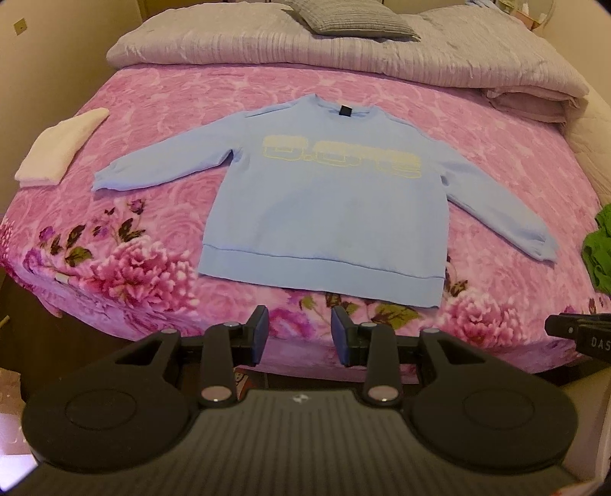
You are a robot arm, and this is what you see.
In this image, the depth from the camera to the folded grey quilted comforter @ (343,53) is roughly 30 in.
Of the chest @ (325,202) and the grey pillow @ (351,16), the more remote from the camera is the grey pillow.
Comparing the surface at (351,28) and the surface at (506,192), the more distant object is the surface at (351,28).
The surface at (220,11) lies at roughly 35 in from the camera.
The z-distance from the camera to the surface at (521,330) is 16 in.
